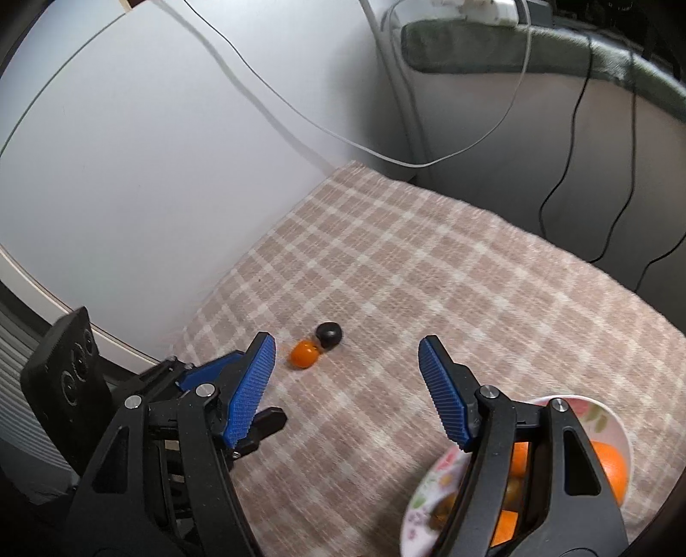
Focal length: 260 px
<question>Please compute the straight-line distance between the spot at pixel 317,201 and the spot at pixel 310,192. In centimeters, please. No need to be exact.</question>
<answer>3</answer>
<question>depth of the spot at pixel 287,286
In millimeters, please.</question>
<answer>307</answer>
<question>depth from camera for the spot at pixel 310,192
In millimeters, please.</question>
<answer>398</answer>
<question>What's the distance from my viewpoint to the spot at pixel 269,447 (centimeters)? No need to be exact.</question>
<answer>20</answer>
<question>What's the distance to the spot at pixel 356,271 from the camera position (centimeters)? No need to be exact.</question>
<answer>28</answer>
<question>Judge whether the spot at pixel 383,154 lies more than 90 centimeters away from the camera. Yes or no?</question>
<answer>No</answer>
